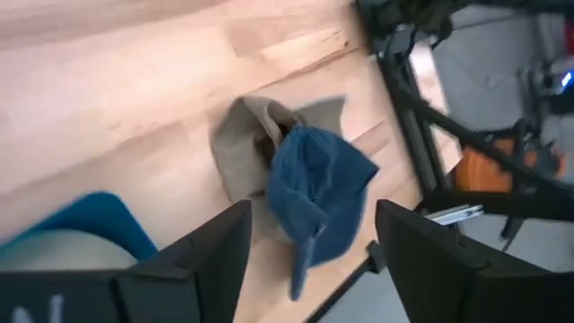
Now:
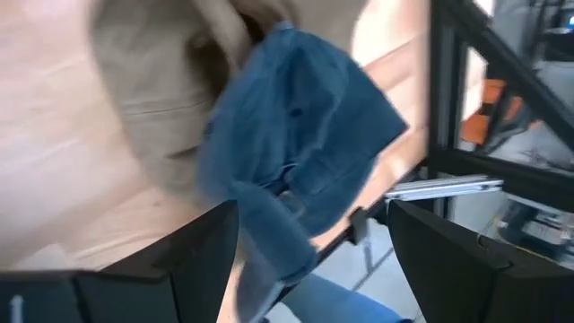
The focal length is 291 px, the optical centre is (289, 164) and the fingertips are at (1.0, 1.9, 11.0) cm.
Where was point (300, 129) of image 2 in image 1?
[315, 177]
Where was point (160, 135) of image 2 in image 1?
[244, 184]
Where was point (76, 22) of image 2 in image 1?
[207, 137]
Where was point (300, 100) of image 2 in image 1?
[313, 161]
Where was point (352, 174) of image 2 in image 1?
[352, 203]
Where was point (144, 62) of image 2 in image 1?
[235, 150]
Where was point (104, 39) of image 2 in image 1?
[218, 142]
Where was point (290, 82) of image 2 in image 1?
[305, 151]
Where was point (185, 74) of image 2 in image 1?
[254, 153]
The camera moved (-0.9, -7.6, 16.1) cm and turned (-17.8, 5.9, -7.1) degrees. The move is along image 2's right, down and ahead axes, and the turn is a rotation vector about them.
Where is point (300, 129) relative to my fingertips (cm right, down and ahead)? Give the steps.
Match in image 1: (315, 177)
Lens distortion: small
With the camera's turn undone = (315, 177) rotated by (17.8, -5.9, 7.1) degrees = (289, 86)
Parallax in y = 86 − 129 = -43 px
Pixels from centre = 86 − 164 = -78 px
Depth = (focal length × move down − pixels from centre × move ahead) ÷ parallax = (291 × (-7.6) − (-78) × 16.1) ÷ (-43) = (-2211.6 − (-1255.8)) ÷ (-43) = -955.8 ÷ (-43) = 22.2 cm
Right of the camera = (x − centre x) × depth ÷ focal length = (300 − 289) × 22.2 ÷ 291 = 0.8 cm
Down from the camera = (y − centre y) × depth ÷ focal length = (129 − 164) × 22.2 ÷ 291 = -2.7 cm
Offset = (right, down, depth) − fingertips = (0.8, -2.7, 22.2) − (1.0, 1.9, 11.0) = (-0.2, -4.6, 11.2) cm
Would the fingertips close on that exact spot? no
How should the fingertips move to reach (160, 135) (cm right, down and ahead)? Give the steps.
Match in image 1: (244, 184)
Lens distortion: small
With the camera's turn undone = (244, 184) rotated by (17.8, -5.9, 7.1) degrees = (214, 84)
Parallax in x = 214 − 160 = 54 px
Pixels from centre = 214 − 289 = -75 px
Depth = (focal length × move right − pixels from centre × move ahead) ÷ parallax = (291 × (-0.9) − (-75) × 16.1) ÷ 54 = (-261.9 − (-1207.5)) ÷ 54 = 945.6 ÷ 54 = 17.5 cm
Right of the camera = (x − centre x) × depth ÷ focal length = (160 − 289) × 17.5 ÷ 291 = -7.8 cm
Down from the camera = (y − centre y) × depth ÷ focal length = (135 − 164) × 17.5 ÷ 291 = -1.7 cm
Offset = (right, down, depth) − fingertips = (-7.8, -1.7, 17.5) − (1.0, 1.9, 11.0) = (-8.8, -3.6, 6.5) cm
Would the fingertips close on that exact spot? no
